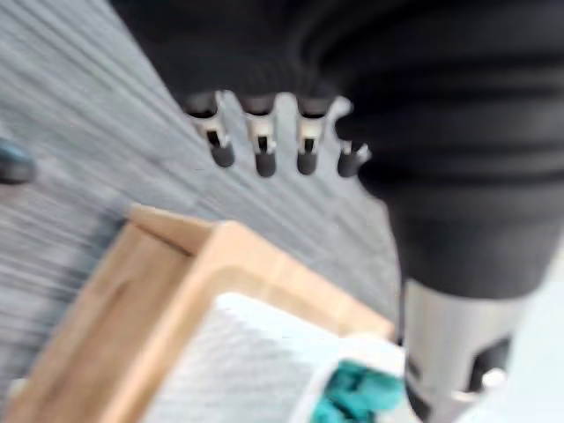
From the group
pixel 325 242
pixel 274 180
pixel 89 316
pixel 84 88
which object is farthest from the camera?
pixel 325 242

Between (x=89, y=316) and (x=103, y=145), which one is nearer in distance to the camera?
(x=89, y=316)

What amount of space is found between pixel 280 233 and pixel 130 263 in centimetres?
50.3

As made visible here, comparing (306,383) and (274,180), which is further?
(274,180)

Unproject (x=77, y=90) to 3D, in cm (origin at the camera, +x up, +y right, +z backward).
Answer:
(23.2, -38.2, -47.8)

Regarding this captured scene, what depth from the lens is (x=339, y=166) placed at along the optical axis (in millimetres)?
165

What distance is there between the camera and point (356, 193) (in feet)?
3.599

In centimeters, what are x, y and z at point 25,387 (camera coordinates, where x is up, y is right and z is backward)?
(-27.5, -43.2, -42.6)

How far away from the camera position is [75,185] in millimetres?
494

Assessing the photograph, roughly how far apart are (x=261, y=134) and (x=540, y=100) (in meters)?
0.136

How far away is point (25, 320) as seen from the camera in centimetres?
47.2

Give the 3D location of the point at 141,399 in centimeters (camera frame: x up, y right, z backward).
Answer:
(-15.3, -12.5, -22.5)

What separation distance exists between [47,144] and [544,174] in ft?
2.083

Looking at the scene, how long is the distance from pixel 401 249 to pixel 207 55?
0.230ft

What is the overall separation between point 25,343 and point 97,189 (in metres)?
0.304

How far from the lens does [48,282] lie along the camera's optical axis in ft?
1.599

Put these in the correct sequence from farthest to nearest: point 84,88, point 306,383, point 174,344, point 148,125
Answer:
point 148,125 → point 84,88 → point 174,344 → point 306,383

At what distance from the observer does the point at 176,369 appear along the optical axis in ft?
0.752

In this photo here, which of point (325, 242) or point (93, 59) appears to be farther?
point (325, 242)

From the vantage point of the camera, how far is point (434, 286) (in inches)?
2.23

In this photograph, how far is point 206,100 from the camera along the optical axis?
0.356 feet

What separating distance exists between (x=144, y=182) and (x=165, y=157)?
72mm

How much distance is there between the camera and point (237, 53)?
6.9cm
